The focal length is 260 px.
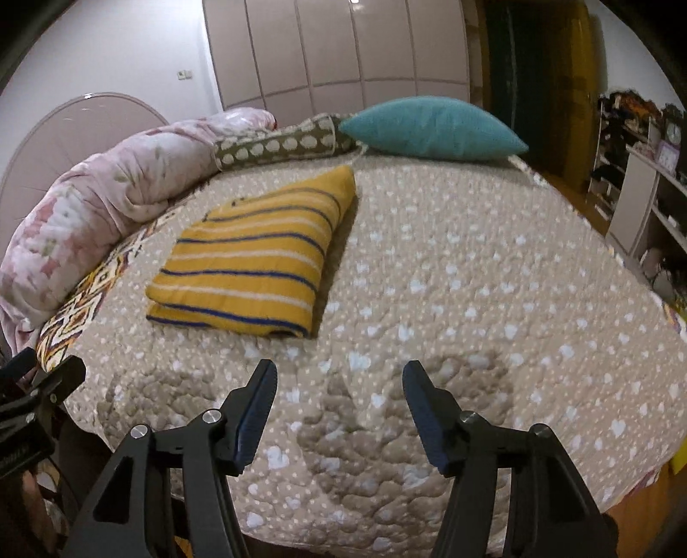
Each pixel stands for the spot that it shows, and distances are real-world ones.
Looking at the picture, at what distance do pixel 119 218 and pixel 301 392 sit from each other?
656 mm

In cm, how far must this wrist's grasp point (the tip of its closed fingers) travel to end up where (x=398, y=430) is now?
7.5

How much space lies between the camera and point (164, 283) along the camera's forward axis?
0.813 ft

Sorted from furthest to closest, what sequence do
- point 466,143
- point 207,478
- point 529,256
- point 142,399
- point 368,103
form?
point 368,103 → point 466,143 → point 529,256 → point 142,399 → point 207,478

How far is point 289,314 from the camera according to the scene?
0.203 metres

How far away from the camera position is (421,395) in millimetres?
91

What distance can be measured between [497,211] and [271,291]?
343mm

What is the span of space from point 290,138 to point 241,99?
1968 mm

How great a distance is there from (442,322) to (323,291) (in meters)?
0.118

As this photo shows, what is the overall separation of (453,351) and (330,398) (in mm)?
102

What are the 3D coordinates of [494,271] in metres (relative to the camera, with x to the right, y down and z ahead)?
(0.167, -0.024, 0.248)

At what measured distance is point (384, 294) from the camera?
246 millimetres

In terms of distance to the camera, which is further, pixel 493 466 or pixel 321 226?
pixel 321 226

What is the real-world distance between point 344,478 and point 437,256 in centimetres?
23.8

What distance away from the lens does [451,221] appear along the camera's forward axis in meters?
0.328

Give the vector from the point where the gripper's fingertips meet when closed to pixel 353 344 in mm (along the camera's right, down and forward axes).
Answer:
(10, 5, 82)

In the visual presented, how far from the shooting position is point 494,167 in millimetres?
472

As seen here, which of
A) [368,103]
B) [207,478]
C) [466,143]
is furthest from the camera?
[368,103]

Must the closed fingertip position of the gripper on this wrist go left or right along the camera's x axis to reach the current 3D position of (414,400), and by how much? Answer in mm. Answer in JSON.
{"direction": "right", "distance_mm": 30}

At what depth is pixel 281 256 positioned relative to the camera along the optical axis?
229 millimetres

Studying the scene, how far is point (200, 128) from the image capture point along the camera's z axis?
63.7cm

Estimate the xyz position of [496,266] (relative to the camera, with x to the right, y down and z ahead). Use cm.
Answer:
(17.3, -3.0, 25.2)

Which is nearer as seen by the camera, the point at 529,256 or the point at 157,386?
the point at 157,386

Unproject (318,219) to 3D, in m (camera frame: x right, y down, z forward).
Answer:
(-0.021, -0.076, 0.261)

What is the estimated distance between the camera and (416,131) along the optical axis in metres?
0.474

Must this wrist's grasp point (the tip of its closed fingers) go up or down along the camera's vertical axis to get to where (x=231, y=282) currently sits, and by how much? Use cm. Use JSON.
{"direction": "up", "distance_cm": 4.6}
